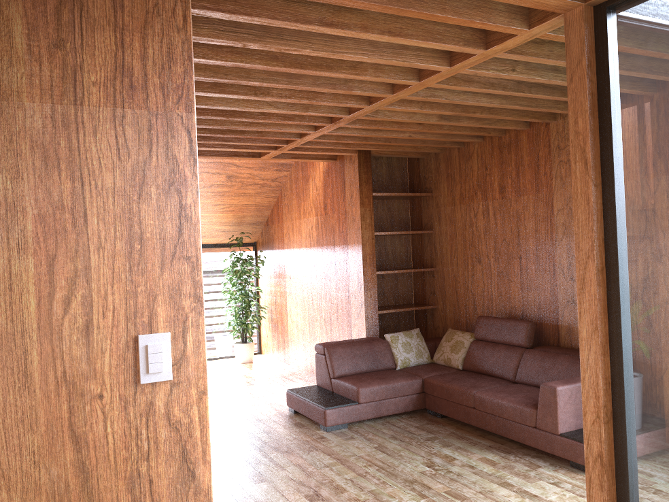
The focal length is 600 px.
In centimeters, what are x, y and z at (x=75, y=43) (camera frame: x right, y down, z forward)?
(-65, -52, 151)

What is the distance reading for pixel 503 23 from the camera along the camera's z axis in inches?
101

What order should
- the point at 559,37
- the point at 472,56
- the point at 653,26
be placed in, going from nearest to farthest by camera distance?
the point at 653,26 → the point at 559,37 → the point at 472,56

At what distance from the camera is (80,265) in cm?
150

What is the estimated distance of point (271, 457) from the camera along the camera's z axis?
4.08m

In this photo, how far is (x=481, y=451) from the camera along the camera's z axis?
3.99m

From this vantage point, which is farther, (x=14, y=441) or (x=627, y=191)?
(x=627, y=191)

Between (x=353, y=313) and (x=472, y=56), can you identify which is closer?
(x=472, y=56)

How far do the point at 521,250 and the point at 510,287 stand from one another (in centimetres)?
34

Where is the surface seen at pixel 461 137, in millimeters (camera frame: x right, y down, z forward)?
(1116, -991, 5266)

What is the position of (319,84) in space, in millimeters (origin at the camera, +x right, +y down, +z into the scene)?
(-87, -944, 3410)

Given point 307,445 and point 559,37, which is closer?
point 559,37

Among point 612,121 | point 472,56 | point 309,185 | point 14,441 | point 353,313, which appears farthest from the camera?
point 309,185

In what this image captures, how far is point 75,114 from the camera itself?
1.51 metres

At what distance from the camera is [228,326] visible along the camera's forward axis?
25.5 feet

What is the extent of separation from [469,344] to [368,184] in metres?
1.76

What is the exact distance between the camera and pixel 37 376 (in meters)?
1.46

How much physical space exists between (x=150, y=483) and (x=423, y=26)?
7.12ft

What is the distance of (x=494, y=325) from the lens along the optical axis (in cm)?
500

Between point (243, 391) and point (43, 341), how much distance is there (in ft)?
15.8

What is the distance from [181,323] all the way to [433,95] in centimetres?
266

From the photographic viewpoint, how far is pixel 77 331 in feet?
4.91

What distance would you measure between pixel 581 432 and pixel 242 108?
2913 millimetres
